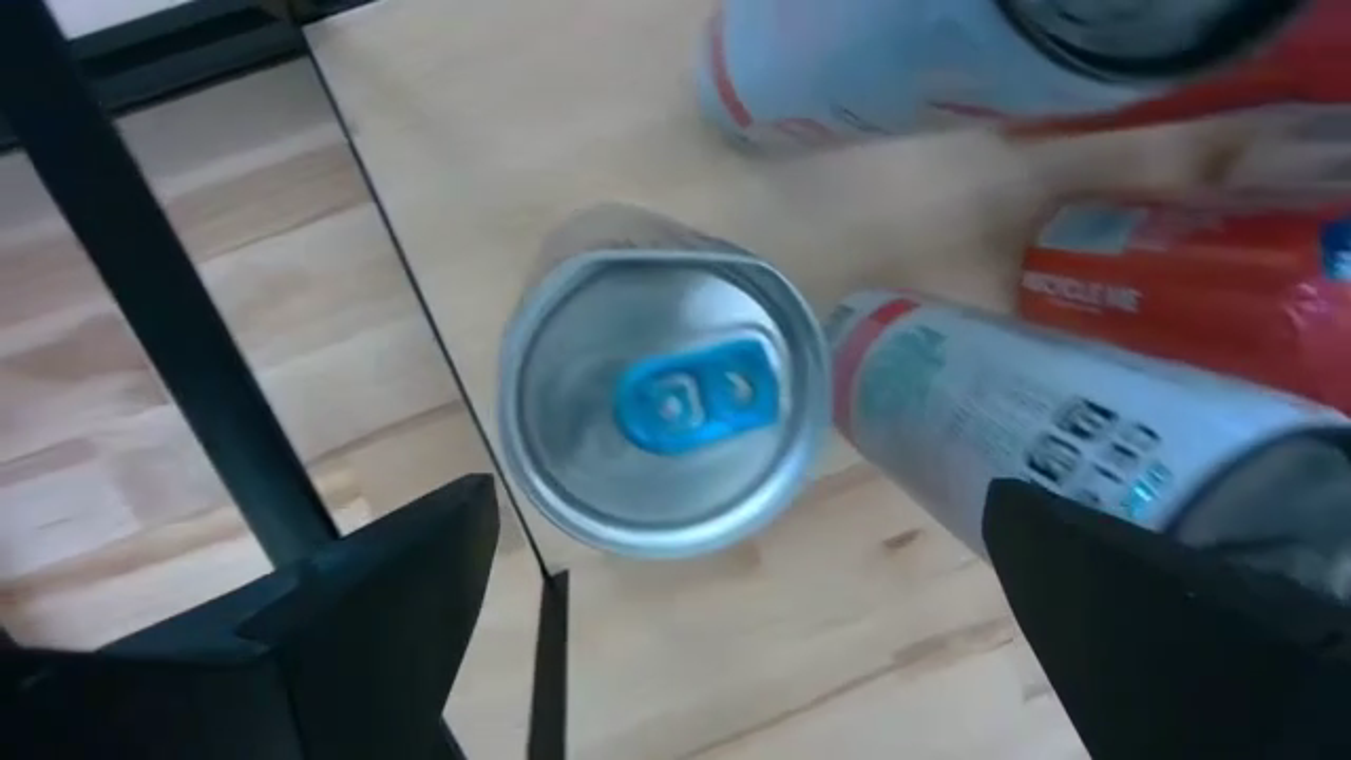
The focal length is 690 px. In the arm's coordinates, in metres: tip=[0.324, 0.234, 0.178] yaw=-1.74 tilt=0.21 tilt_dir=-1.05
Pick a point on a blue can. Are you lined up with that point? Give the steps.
Blue can: at (659, 402)
Where the gripper would land: (744, 507)
Error right in the image: about -0.014 m
Error up in the image: about 0.018 m
Image right, in the arm's axes = (cos(yaw), sin(yaw)) = (cos(-1.74), sin(-1.74)) = (-0.168, -0.986)
Image up, in the arm's axes = (-sin(yaw), cos(yaw)) = (0.986, -0.168)
Move = error right * image right + error up * image up = -0.014 * (-0.168, -0.986) + 0.018 * (0.986, -0.168) = (0.020, 0.011) m
Target = tip + move = (0.324, 0.234) + (0.020, 0.011) = (0.344, 0.245) m
Length of the move = sqrt(0.020^2 + 0.011^2) = 0.023 m
Lined up (within 0.02 m)? 0.023 >= 0.02, so no
